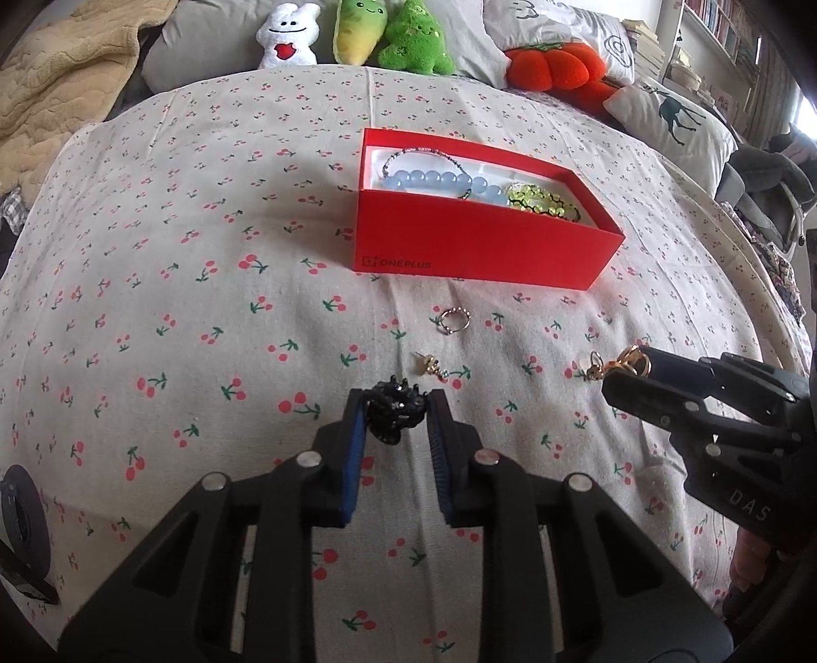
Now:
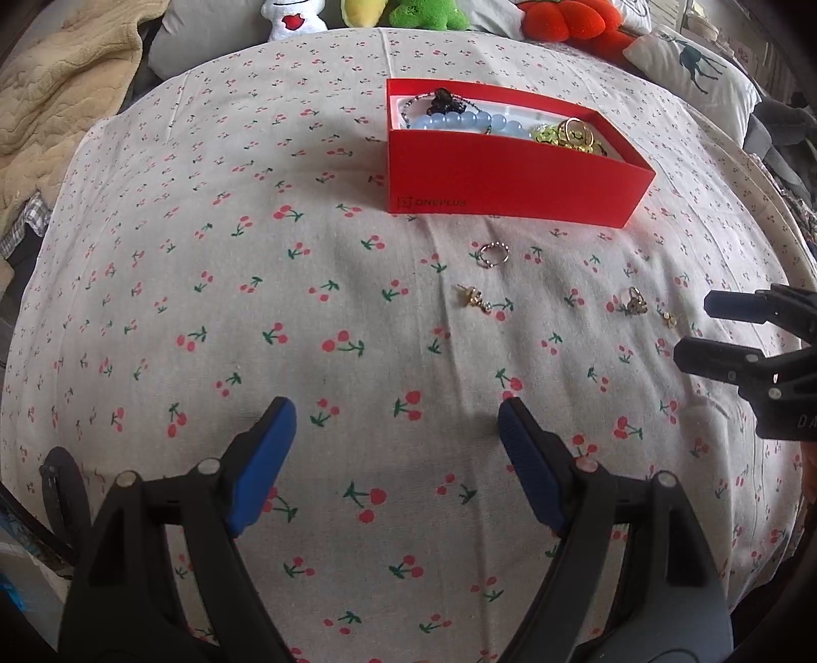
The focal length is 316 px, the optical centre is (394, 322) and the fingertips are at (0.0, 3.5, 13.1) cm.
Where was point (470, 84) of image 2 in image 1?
[446, 138]
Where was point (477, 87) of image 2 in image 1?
[453, 142]
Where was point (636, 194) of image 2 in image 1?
[604, 257]
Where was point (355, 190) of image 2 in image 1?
[322, 244]
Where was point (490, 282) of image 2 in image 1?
[449, 349]
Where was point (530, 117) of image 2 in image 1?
[503, 175]
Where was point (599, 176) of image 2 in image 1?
[567, 241]
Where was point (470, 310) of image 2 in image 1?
[426, 378]
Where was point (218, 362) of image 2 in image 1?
[176, 411]
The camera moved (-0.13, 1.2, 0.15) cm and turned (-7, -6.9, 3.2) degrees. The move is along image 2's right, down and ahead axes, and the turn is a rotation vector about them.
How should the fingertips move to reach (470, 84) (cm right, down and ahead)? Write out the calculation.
In image 1: (446, 138)
Lens distortion: too large to triangulate
Estimated depth ≈ 16.3 cm
Right of the camera ≈ 5.1 cm
Down from the camera ≈ -16.1 cm
Offset = (right, down, depth) - fingertips = (5.1, -16.1, 16.3) - (0.0, 3.5, 13.1) = (5.1, -19.6, 3.2) cm
Between the fingers? no
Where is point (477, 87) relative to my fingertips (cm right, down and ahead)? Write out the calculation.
In image 1: (453, 142)
Lens distortion: too large to triangulate
Estimated depth ≈ 16.5 cm
Right of the camera ≈ 5.6 cm
Down from the camera ≈ -16.0 cm
Offset = (right, down, depth) - fingertips = (5.6, -16.0, 16.5) - (0.0, 3.5, 13.1) = (5.6, -19.5, 3.4) cm
Between the fingers? no
